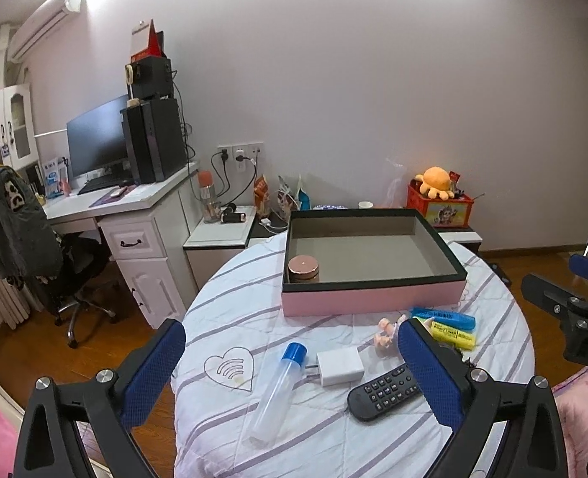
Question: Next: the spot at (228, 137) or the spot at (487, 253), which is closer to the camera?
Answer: the spot at (228, 137)

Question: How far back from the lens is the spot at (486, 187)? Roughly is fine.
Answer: 1276 millimeters

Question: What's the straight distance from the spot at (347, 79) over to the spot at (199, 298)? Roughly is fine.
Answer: 1170 millimeters

